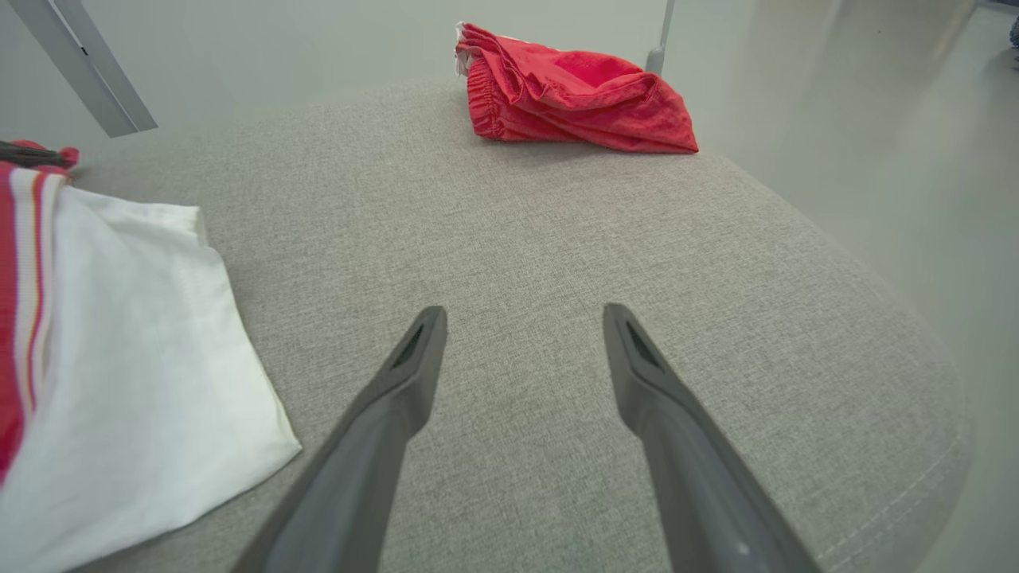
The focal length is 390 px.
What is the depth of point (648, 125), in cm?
26.3
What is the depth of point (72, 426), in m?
0.116
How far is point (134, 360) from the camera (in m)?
0.136
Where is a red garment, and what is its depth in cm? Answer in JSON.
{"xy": [550, 94], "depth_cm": 22.5}
